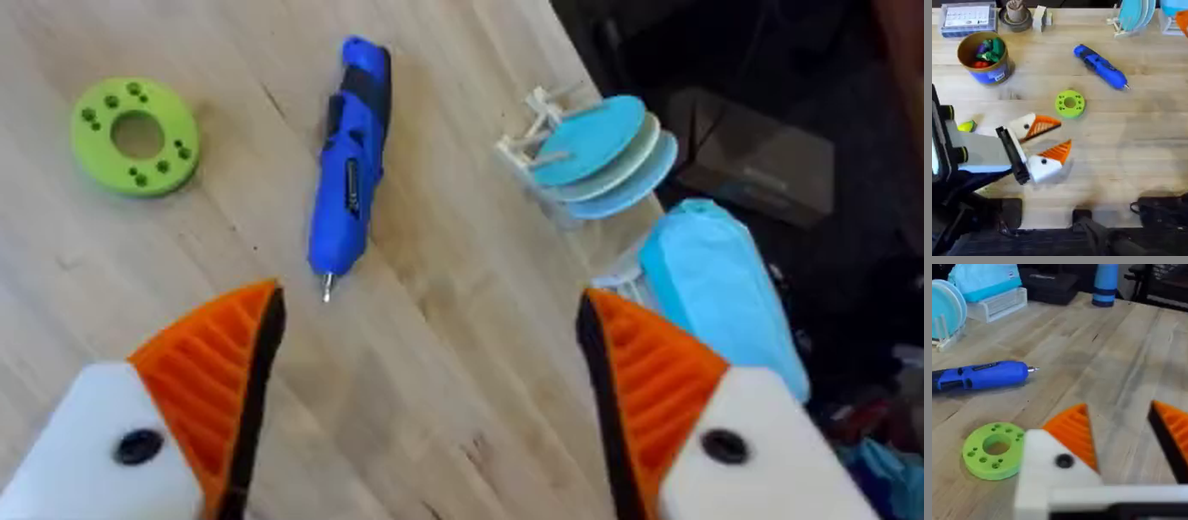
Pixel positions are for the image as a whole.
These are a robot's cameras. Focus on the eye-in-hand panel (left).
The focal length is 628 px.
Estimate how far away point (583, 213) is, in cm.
59.1
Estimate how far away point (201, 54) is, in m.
0.51
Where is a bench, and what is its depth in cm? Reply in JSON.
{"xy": [2, 225], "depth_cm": 44.6}
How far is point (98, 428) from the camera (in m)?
0.15
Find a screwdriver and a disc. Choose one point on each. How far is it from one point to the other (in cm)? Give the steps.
Screwdriver: at (352, 156), depth: about 51.5 cm
Disc: at (134, 134), depth: about 48.1 cm
Offset across the image: about 16.3 cm
Depth offset = 51.5 - 48.1 = 3.4 cm
Total distance = sqrt(offset across the image^2 + depth offset^2) = sqrt(16.3^2 + 3.4^2) = 16.7 cm
